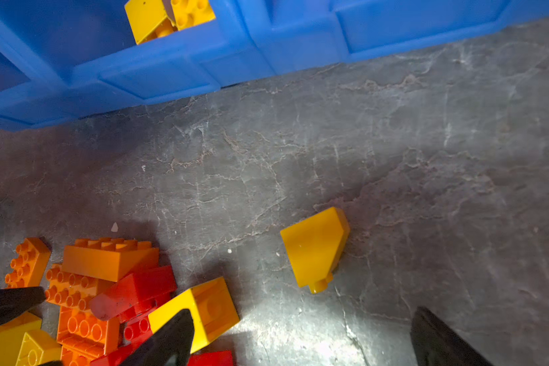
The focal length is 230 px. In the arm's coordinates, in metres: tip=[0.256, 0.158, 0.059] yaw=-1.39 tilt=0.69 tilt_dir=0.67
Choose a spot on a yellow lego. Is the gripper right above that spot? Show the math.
Yellow lego: at (315, 238)
Spot straight below the gripper: (326, 291)
Offset right in the picture ≈ 0.003 m
Offset up in the picture ≈ 0.032 m
Picture right, in the arm's axes = (cos(yaw), sin(yaw)) = (cos(-1.39), sin(-1.39)) = (0.180, -0.984)
Picture up, in the arm's axes = (-sin(yaw), cos(yaw)) = (0.984, 0.180)
Move = offset right · picture right + offset up · picture up = 0.003 · (0.180, -0.984) + 0.032 · (0.984, 0.180) = (0.032, 0.003) m
Target = tip + move = (0.256, 0.158) + (0.032, 0.003) = (0.288, 0.161) m
Distance to move = √(0.032² + 0.003²) = 0.032 m
Lined up (within 0.02 m)? 0.032 ≥ 0.02, so no
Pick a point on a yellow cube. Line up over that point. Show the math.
Yellow cube: at (39, 351)
Spot straight below the gripper: (326, 291)
Offset right in the picture ≈ -0.246 m
Offset up in the picture ≈ -0.061 m
Picture right, in the arm's axes = (cos(yaw), sin(yaw)) = (cos(-1.39), sin(-1.39)) = (0.180, -0.984)
Picture up, in the arm's axes = (-sin(yaw), cos(yaw)) = (0.984, 0.180)
Move = offset right · picture right + offset up · picture up = -0.246 · (0.180, -0.984) + (-0.061) · (0.984, 0.180) = (-0.104, 0.231) m
Target = tip + move = (0.256, 0.158) + (-0.104, 0.231) = (0.152, 0.389) m
Distance to move = √((-0.104)² + 0.231²) = 0.253 m
Lined up before the move (within 0.02 m)? 0.253 ≥ 0.02, so no
